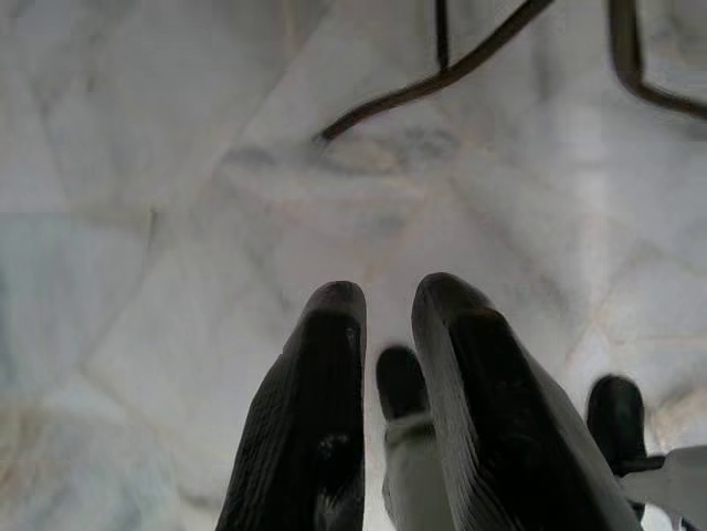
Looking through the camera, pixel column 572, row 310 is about 67.0 centimetres away.
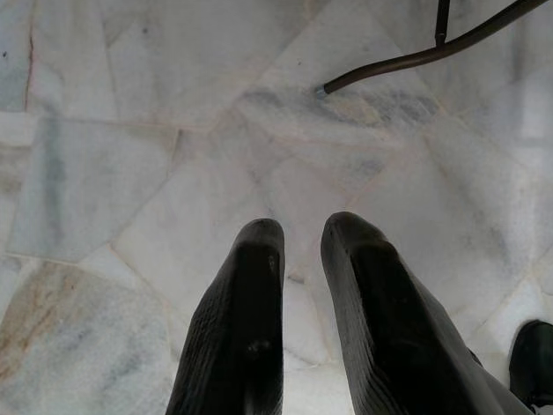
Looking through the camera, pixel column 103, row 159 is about 80.3 centimetres away.
